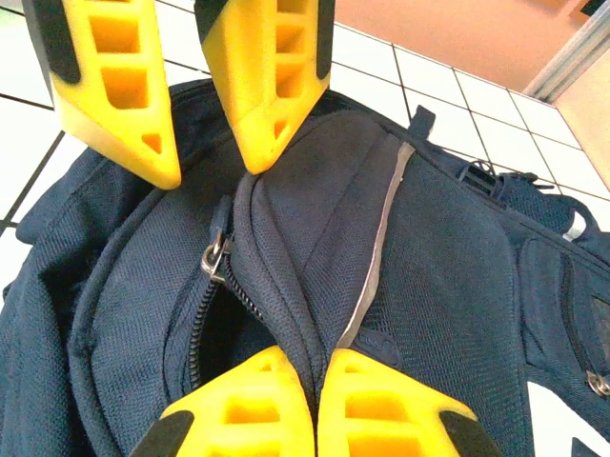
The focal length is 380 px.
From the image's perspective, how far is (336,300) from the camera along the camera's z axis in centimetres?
10.6

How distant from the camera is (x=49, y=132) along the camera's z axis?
25.4cm

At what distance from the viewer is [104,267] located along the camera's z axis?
118 millimetres

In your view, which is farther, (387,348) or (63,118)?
(387,348)

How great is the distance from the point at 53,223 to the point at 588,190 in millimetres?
567

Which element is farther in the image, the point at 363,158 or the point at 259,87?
the point at 363,158

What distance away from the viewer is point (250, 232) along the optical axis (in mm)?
104

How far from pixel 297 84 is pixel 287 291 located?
6.9 cm

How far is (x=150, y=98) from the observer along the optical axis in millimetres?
99

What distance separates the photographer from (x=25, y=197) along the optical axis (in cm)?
22.2

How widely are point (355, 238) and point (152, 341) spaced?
7.2cm

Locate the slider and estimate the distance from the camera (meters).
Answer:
(214, 257), 0.107 meters

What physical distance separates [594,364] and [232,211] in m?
0.226

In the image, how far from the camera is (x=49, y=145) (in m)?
0.248

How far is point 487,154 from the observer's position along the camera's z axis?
1.441 ft

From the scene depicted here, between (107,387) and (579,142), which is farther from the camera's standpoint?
(579,142)

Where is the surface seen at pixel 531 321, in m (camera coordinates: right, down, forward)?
(0.132, 0.052, 0.217)

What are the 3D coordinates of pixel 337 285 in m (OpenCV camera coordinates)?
(0.010, 0.015, 0.111)
